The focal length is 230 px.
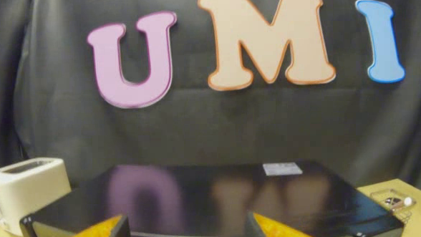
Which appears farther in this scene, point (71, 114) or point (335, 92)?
point (71, 114)

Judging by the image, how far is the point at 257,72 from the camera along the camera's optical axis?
60.6cm

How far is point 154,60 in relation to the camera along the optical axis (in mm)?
637

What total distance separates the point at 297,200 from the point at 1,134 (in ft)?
3.065

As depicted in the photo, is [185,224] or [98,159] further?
[98,159]

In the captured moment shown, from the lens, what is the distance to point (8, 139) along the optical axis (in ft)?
2.071

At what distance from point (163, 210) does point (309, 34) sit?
618 millimetres

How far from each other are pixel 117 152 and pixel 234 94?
1.337 ft

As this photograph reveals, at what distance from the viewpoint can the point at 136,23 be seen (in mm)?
639

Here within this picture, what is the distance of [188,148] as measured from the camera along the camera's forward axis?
0.653 meters

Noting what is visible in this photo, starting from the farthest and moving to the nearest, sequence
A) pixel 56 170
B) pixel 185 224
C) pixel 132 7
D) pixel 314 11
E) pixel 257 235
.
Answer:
pixel 132 7
pixel 314 11
pixel 56 170
pixel 185 224
pixel 257 235

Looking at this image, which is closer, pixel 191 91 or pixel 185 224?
pixel 185 224

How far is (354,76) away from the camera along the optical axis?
58.0cm

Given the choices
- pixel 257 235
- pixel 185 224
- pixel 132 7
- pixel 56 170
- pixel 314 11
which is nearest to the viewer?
pixel 257 235

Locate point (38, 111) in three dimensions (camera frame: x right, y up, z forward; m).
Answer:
(-0.620, 0.037, 0.686)

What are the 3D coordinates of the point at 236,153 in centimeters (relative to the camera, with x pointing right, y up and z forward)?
(7.1, -11.0, 63.9)

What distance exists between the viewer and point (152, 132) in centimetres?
66.2

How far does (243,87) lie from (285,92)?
0.114 metres

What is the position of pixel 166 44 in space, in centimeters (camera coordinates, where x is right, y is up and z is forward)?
(-12.1, 24.1, 62.8)

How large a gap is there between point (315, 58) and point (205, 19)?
1.071 feet

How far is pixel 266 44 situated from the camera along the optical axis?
59.0cm

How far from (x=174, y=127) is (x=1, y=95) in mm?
675

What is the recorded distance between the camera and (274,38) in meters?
0.585
